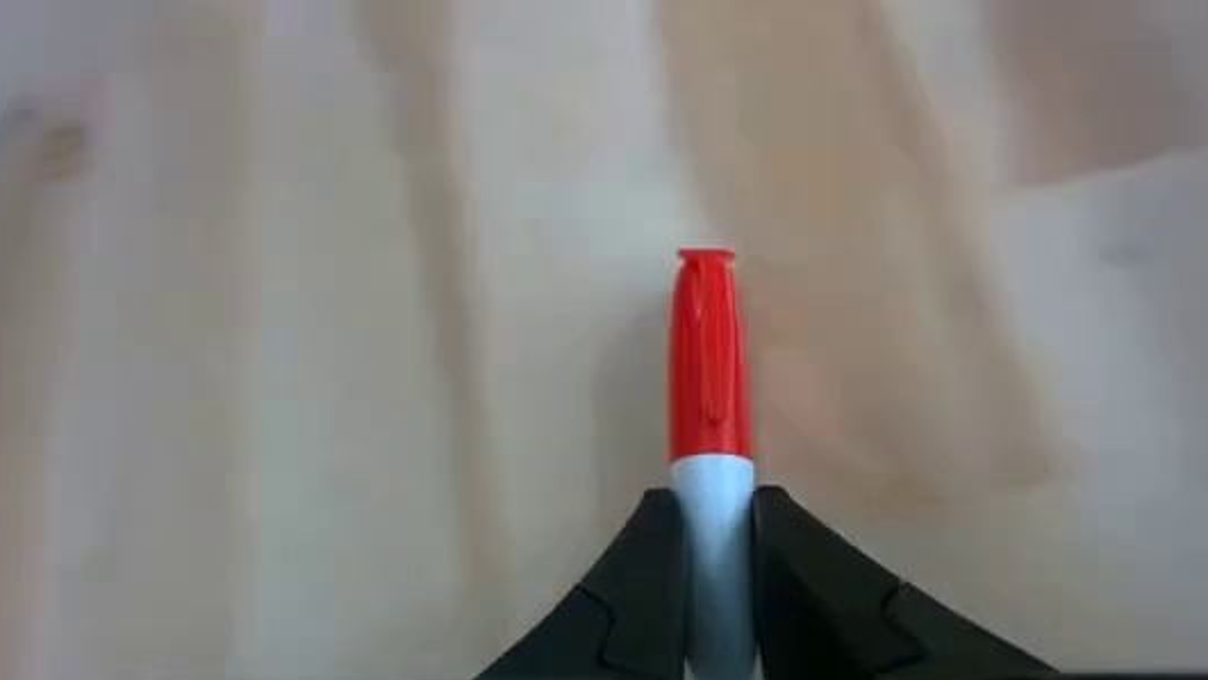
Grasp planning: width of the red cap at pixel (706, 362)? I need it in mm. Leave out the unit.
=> 10
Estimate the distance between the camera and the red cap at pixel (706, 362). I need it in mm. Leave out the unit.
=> 103
